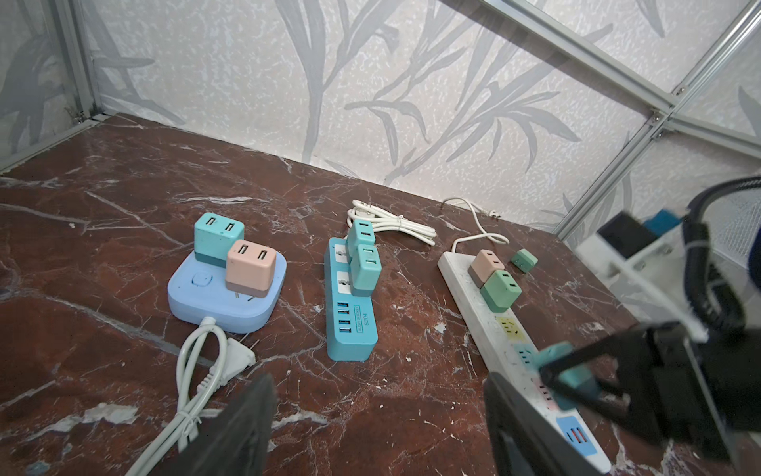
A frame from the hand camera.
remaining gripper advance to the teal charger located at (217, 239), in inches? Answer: 7.0 inches ahead.
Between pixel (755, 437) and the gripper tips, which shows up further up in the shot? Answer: The gripper tips are further up in the shot.
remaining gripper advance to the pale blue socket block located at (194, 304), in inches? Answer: 5.4 inches ahead.
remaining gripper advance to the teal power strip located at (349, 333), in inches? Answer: 5.9 inches ahead.
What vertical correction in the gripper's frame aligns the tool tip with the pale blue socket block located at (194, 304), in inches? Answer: The gripper should go 3.1 inches down.
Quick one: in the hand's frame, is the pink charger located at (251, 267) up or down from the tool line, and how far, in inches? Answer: In the gripper's frame, the vertical correction needed to align with the pink charger located at (251, 267) is 2.0 inches down.
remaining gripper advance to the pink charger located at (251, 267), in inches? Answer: 6.1 inches ahead.
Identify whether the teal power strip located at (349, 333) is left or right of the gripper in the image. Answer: I'd say left.
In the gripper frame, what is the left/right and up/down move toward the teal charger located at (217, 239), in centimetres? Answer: The sideways and vertical offset from the gripper's axis to the teal charger located at (217, 239) is 15.8 centimetres to the left and 3.4 centimetres down.
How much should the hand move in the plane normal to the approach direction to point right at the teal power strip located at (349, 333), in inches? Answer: Move 1.1 inches to the left and 5.0 inches down.
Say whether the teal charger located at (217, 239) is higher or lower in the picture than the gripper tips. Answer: In the picture, the teal charger located at (217, 239) appears higher than the gripper tips.
